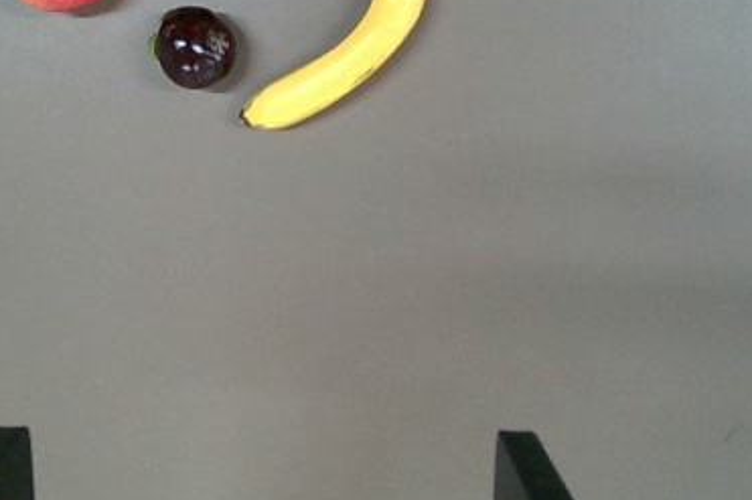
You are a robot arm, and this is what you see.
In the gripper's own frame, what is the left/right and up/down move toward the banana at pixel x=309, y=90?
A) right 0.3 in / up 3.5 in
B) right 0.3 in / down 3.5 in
A
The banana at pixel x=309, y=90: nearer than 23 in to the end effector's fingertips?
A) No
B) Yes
B
